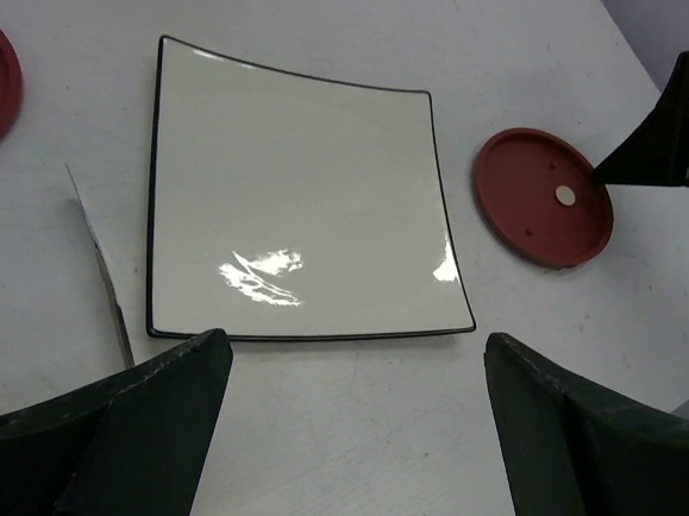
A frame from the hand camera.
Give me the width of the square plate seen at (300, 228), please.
8.4 inches.
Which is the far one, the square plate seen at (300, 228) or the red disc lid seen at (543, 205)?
The red disc lid.
